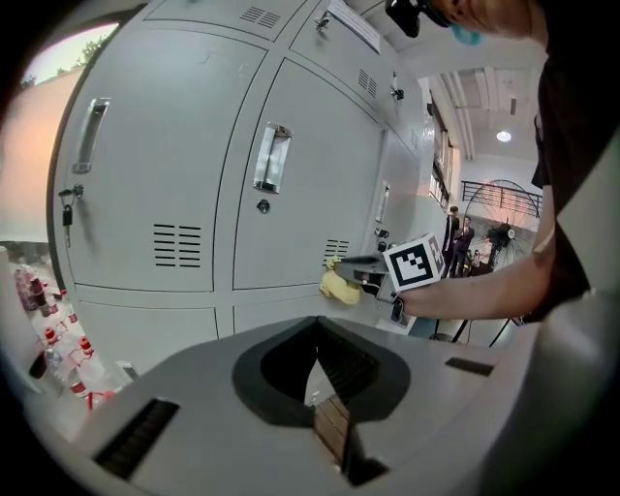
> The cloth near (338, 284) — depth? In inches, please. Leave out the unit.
11.5
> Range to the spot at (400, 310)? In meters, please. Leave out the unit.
0.232
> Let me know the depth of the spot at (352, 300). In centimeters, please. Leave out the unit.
29.1
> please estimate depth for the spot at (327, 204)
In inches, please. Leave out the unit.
11.0
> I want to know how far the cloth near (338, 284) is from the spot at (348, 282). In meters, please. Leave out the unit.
0.020
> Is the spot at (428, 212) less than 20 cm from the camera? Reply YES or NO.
NO
